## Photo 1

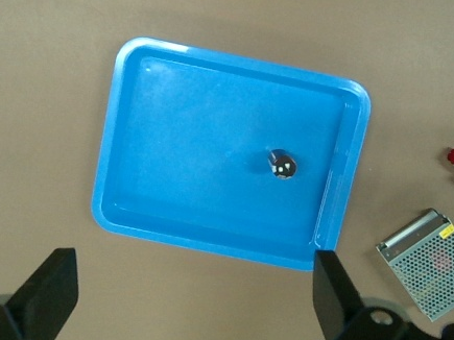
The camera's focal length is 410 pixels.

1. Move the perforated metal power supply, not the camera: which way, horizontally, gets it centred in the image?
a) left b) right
a
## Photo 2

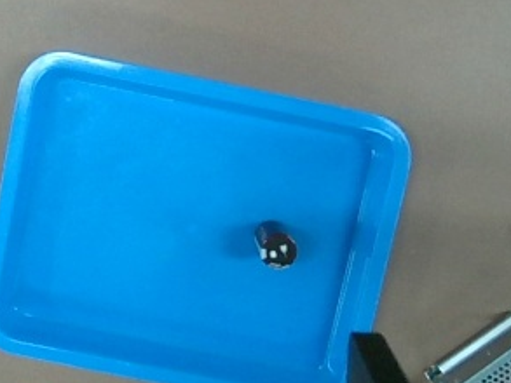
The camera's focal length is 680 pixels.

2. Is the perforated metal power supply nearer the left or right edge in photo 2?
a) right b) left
a
